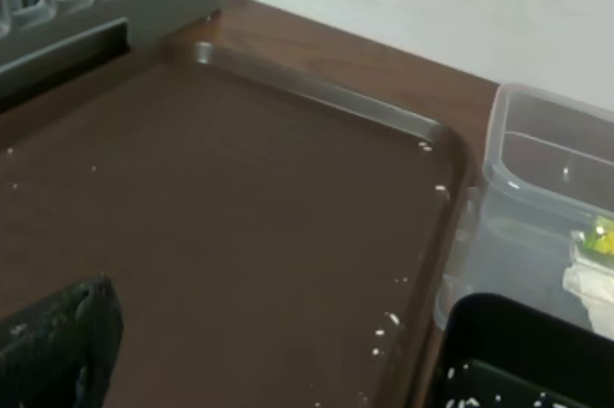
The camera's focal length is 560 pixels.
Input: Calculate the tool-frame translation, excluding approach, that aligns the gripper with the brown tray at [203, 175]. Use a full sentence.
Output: In the tool frame, pointing the fingers straight at the brown tray at [203, 175] calls for a shift of 4.9 inches left and 4.6 inches down.
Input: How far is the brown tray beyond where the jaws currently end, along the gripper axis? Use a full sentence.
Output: The approach-axis offset between the TCP and the brown tray is 10.0 inches.
